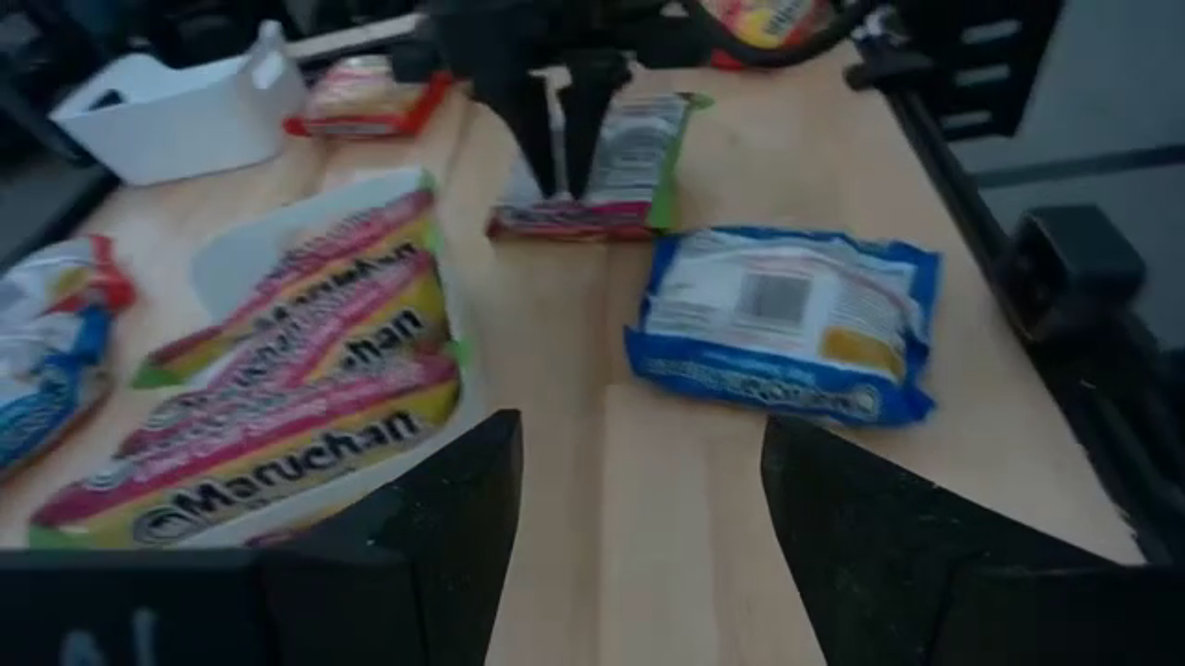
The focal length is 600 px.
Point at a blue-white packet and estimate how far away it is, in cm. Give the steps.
Location: (784, 330)
Edge pixels: (645, 298), (929, 342)
Size in the image = √((929 - 645)² + (342 - 298)²) = 287 px
Real size ≈ 13.0 cm
Depth = focal length × real size / size in the image = 600 × 13.0 / 287 = 27.2 cm
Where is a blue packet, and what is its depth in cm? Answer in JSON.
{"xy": [56, 382], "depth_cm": 37.0}
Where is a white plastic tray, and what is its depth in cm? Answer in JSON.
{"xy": [236, 258], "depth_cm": 30.2}
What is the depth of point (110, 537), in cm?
19.0
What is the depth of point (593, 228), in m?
0.384
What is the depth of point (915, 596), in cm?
6.4
